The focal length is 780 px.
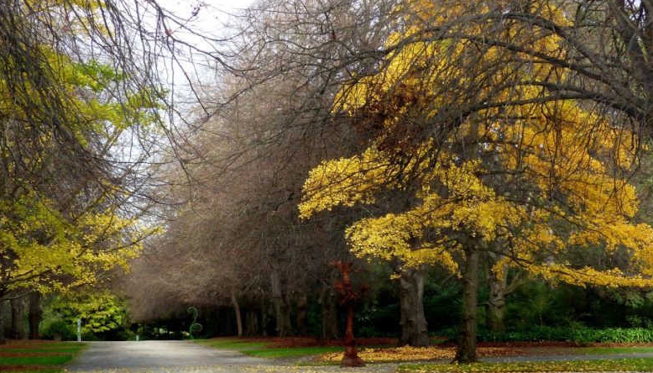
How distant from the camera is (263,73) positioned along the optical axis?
1089 centimetres

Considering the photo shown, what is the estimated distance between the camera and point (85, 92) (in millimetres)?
19634

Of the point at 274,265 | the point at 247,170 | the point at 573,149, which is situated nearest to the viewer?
the point at 573,149

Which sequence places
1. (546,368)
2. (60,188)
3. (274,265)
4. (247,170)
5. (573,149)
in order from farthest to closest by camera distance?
(274,265) → (247,170) → (546,368) → (573,149) → (60,188)

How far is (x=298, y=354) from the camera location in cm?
3060

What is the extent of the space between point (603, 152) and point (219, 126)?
12.8 m

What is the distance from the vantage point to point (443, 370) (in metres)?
19.8

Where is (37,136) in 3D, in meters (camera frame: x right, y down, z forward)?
(-2.72, -0.47, 7.26)

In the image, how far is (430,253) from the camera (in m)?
21.0

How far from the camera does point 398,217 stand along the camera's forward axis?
64.4ft

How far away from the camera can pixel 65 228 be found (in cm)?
1542

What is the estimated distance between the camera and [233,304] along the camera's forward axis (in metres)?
51.4

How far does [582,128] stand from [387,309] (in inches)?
1190

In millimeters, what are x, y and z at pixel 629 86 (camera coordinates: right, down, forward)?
(4211, -1385, 11105)

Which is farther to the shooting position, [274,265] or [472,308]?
[274,265]

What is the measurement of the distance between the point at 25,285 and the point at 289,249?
10.5 m

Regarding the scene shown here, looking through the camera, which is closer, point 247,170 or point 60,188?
point 60,188

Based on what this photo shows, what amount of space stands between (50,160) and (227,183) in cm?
1462

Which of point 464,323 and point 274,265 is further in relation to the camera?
point 274,265

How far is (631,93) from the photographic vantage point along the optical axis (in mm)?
10725

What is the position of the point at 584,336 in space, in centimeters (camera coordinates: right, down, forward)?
(1092, 635, 3395)

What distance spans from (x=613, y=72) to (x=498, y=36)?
2137mm

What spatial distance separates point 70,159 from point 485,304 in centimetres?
2952
